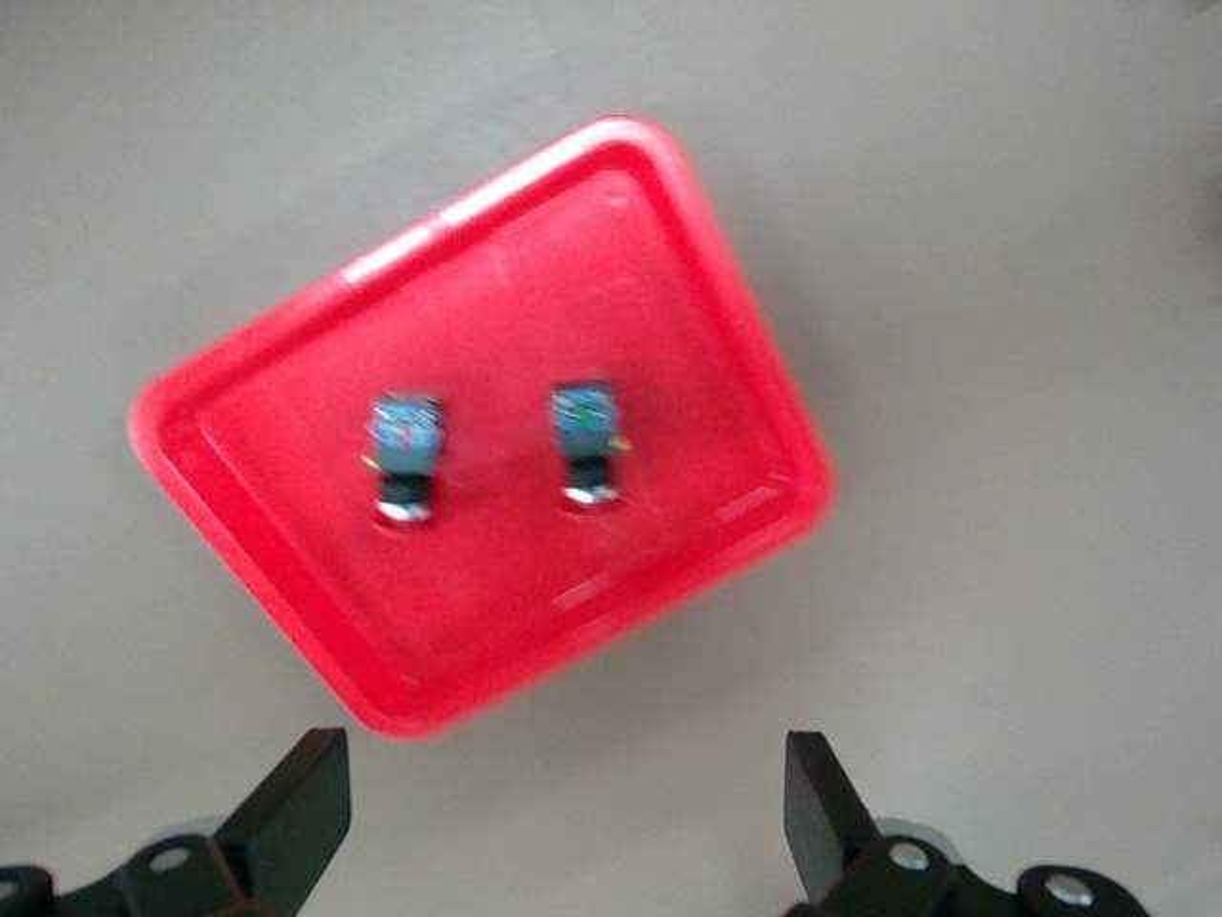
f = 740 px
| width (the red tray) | 32.8 cm |
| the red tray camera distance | 41.8 cm |
